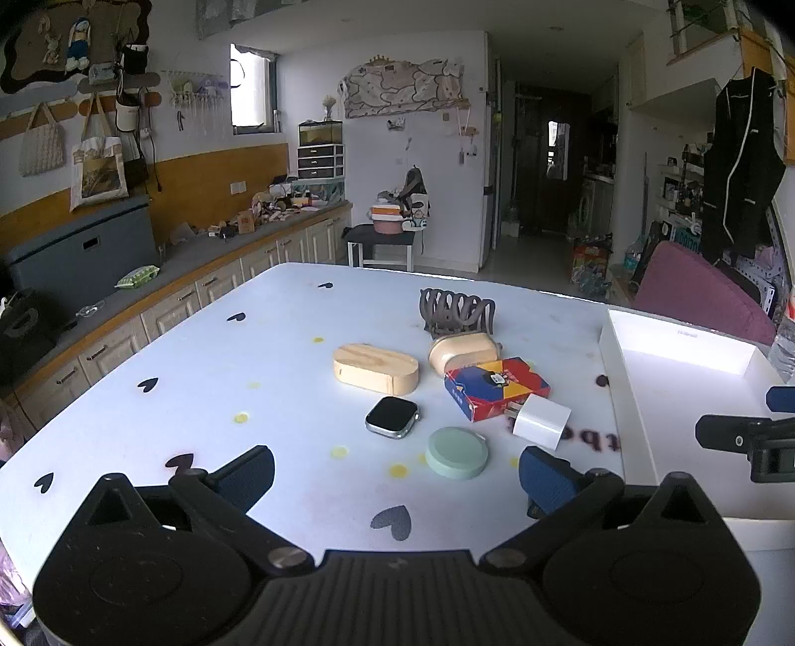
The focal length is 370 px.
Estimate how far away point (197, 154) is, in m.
1.837
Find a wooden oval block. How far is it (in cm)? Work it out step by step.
Location: (365, 366)
Edge pixels: (333, 358), (418, 379)
Size in pixels = sqrt((418 - 333)**2 + (379 - 358)**2) = 88 px
Actual size ~ 8.8 cm
Depth = focal length * actual size / size in pixels = 370 * 8.8 / 88 = 37.0 cm
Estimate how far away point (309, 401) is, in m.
0.351
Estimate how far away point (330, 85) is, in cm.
230.6
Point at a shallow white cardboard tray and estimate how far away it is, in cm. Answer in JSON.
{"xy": [672, 373], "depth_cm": 37.6}
